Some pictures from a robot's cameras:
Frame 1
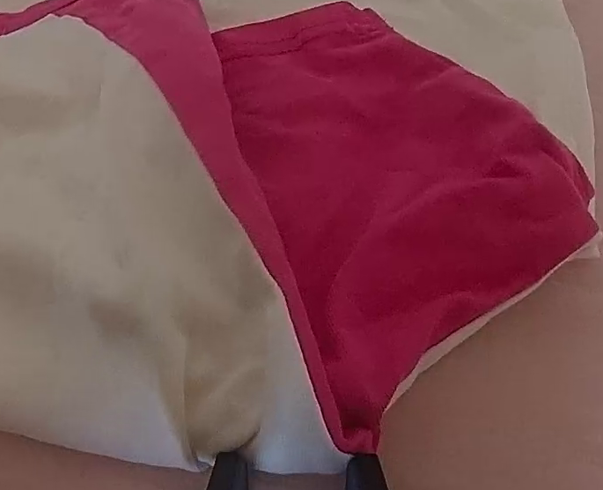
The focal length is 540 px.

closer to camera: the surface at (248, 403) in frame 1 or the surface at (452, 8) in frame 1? the surface at (248, 403) in frame 1
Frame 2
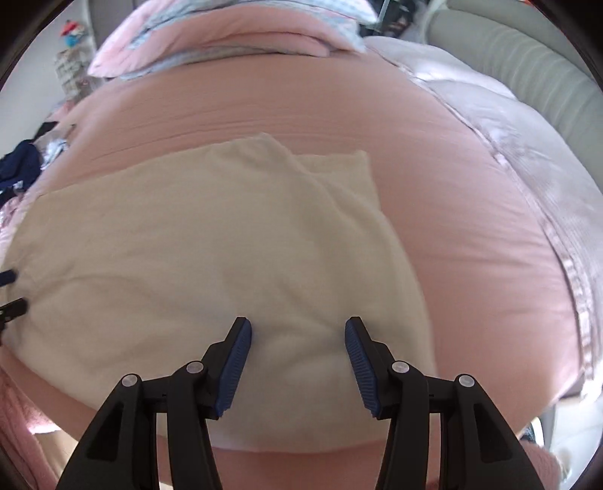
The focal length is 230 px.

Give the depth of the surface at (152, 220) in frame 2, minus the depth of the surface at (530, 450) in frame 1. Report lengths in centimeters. 3.9 cm
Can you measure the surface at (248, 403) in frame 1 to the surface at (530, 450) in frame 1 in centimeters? 7.5 cm
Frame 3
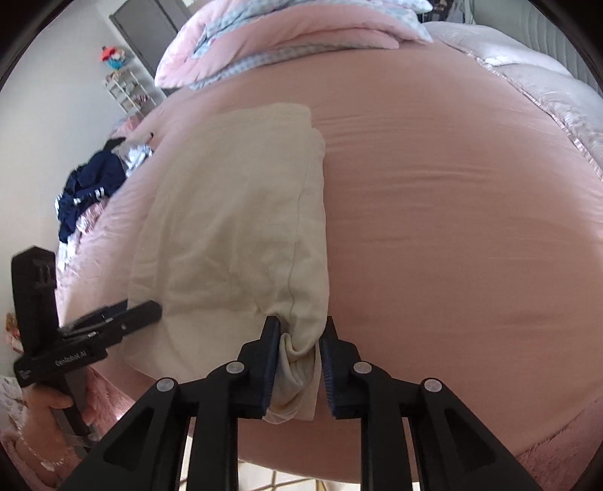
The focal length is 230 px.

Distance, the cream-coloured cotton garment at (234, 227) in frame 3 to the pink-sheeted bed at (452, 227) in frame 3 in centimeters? 16.0 cm
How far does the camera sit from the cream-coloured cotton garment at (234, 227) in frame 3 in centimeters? 15.0 cm
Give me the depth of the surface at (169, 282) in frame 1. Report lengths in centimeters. 12.5 cm
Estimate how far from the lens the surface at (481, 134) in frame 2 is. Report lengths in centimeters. 27.7 cm
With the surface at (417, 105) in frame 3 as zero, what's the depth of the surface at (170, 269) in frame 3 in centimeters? -6.2 cm
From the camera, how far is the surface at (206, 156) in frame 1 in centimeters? 13.9 cm
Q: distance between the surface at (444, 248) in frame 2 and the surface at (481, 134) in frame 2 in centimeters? 32.1 cm
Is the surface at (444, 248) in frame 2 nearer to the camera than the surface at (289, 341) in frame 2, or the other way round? the surface at (289, 341) in frame 2
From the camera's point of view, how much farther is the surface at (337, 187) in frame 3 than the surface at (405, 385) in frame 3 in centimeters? 13.3 cm
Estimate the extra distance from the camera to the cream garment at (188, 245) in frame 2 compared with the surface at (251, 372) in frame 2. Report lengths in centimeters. 3.3 cm
